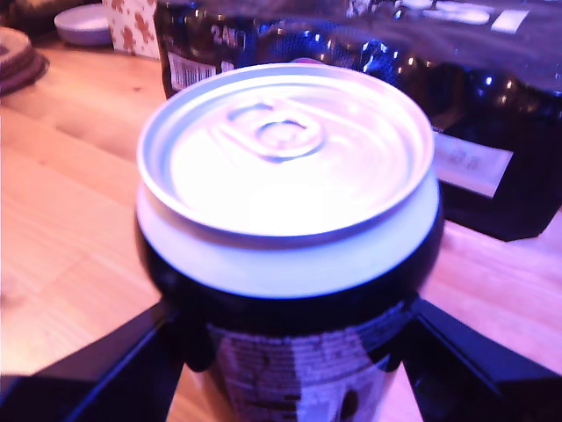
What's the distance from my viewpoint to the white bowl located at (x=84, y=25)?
609 millimeters
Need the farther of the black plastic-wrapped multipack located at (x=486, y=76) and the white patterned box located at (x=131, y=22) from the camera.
The white patterned box
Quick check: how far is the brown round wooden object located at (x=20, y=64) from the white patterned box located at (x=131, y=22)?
151 millimeters
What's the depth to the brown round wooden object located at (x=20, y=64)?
507 millimeters
